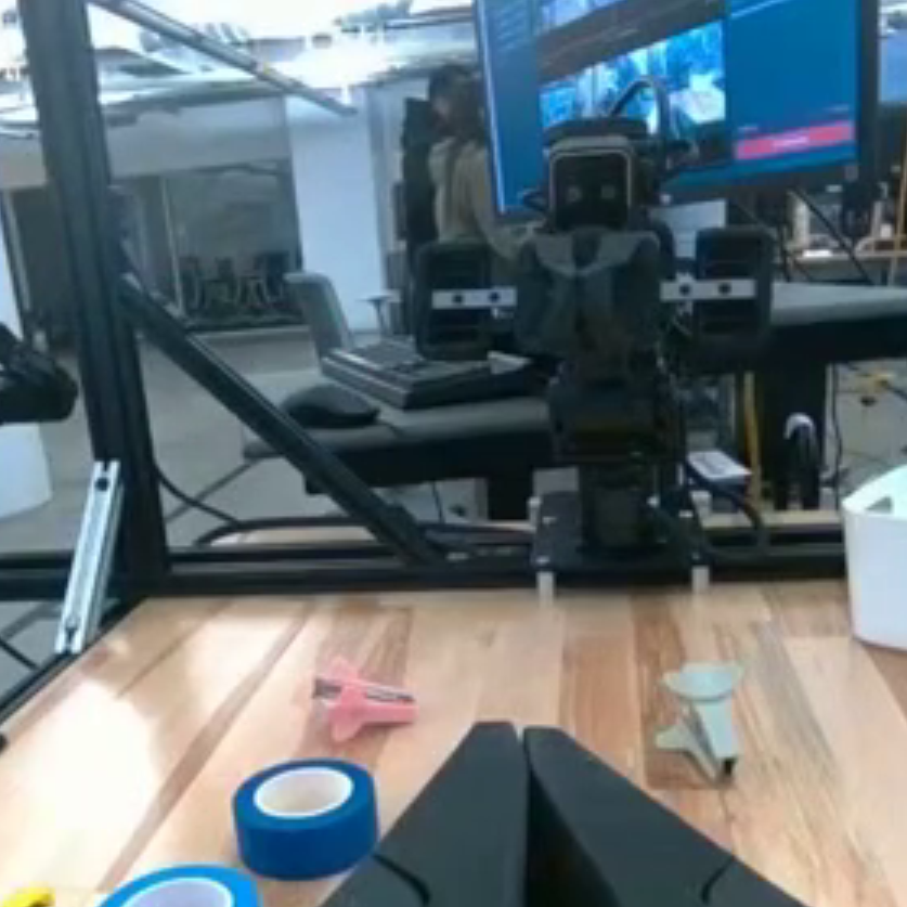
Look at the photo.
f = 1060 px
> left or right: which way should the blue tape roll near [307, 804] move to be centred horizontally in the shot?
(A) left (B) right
B
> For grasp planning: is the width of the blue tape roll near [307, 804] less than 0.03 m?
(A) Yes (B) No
B
